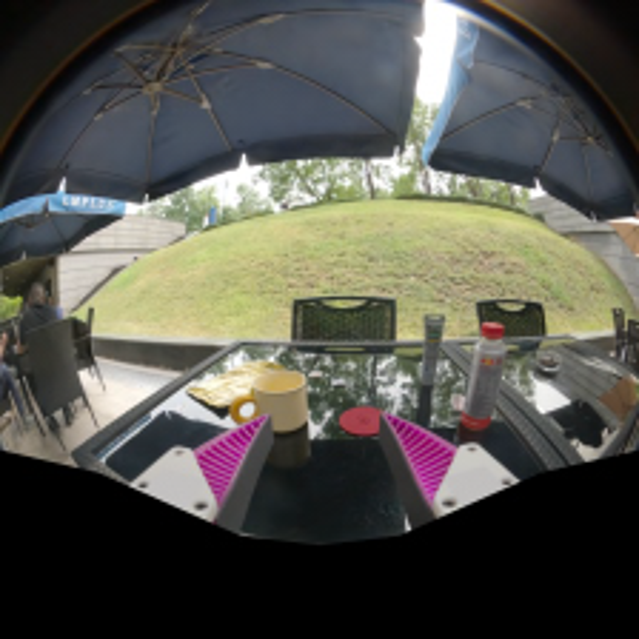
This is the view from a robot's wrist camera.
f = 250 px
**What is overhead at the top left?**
It's a large dark blue patio umbrella.

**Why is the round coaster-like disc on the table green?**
The round disc on the table is actually red, not green.

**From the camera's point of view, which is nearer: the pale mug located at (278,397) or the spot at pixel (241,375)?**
the pale mug located at (278,397)

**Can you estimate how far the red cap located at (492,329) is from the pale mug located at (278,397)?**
0.35 meters

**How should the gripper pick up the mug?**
Grip it gently, keeping it upright.

